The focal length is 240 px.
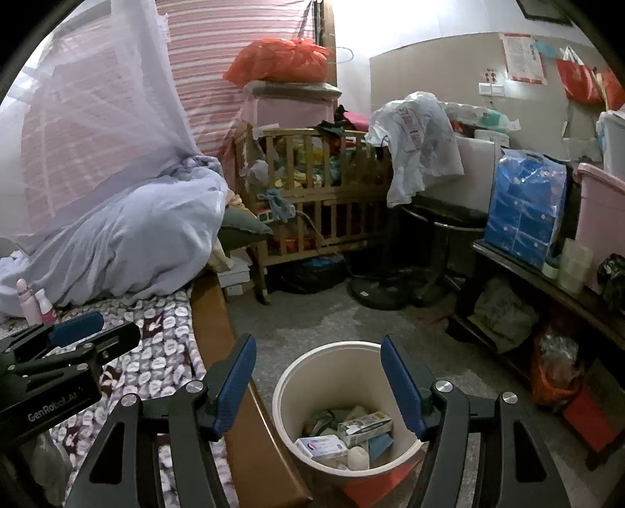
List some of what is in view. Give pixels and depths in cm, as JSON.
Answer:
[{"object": "pale crumpled wad", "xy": [358, 459], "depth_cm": 36.7}]

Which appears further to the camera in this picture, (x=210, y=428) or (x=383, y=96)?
(x=383, y=96)

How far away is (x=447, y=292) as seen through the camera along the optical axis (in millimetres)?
1219

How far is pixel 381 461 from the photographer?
398 mm

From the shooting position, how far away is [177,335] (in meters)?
0.342

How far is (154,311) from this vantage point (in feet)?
1.294

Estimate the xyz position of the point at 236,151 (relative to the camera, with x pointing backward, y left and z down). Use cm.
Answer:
(-124.2, 46.0, -75.0)

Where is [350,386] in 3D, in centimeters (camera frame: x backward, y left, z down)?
(-49.2, -8.1, 24.2)

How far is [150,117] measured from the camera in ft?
1.396

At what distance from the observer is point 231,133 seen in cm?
132.2

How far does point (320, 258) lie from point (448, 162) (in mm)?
781

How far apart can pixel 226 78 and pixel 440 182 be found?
132.2cm

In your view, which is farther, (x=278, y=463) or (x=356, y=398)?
(x=356, y=398)

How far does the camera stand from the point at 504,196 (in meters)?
0.616

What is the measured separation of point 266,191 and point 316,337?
64.5 centimetres

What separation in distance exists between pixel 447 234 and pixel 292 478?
1.176 m

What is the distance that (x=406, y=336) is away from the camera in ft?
3.155

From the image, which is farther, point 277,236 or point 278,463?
point 277,236
